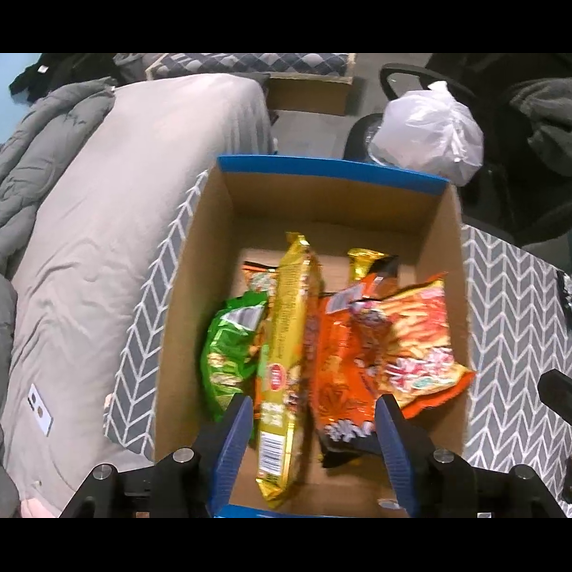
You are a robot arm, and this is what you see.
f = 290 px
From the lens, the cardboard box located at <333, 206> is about 30 centimetres away.
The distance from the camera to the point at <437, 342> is 16 centimetres.
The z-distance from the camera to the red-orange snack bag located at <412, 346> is 15 centimetres.
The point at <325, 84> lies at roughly 119 centimetres from the camera.
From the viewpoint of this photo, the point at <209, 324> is 28 centimetres away.
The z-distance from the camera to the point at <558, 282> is 29 centimetres.
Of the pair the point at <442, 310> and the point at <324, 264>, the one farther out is the point at <324, 264>.
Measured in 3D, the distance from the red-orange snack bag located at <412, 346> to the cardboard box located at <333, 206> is 19 centimetres.
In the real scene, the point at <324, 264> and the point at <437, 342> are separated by 18 centimetres, point to point.
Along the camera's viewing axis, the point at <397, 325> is 16 centimetres out.
